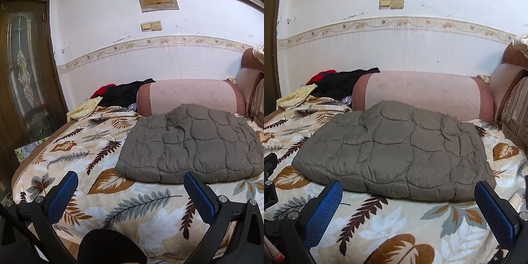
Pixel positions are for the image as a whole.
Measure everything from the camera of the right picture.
### What's the z-distance of the garment at pixel (395,152) from the camera? I need it in millimetres.
Close to 369 mm.

### Range to point (441,244)? I need it in millimetres.
Approximately 251 mm.

### Distance of point (494,215) from the lens? I need it in millimetres.
Around 74 mm.

### Checking: how far is the garment at pixel (395,152) from point (488,179)? I need it in millimetres.
~228 mm

### Between point (460,234) and point (494,215), what's the distance? I need it in millimetres.
263 mm

### Distance of point (491,69) relative to point (421,115)? I need it in millimetres.
They're about 835 mm apart.

